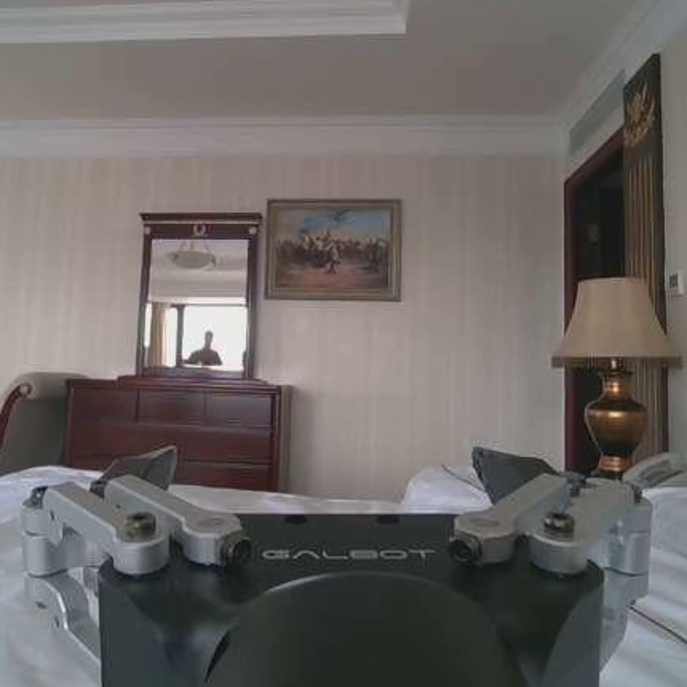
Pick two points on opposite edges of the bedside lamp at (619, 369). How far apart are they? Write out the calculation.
Real size ≈ 56.6 cm
Opposite edges: (584, 281), (643, 429)
Apparent size = sqrt((643 - 584)^2 + (429 - 281)^2) = 159 px
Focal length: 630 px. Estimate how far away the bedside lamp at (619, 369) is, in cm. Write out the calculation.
Depth = focal length * real size / apparent size = 630 * 56.6 / 159 = 224.3 cm
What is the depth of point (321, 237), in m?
3.754
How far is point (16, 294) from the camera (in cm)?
392.0
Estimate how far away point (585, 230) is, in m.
3.448
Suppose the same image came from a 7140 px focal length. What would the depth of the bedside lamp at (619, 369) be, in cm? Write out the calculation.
Depth = focal length * real size / apparent size = 7140 * 56.6 / 159 = 2541.7 cm
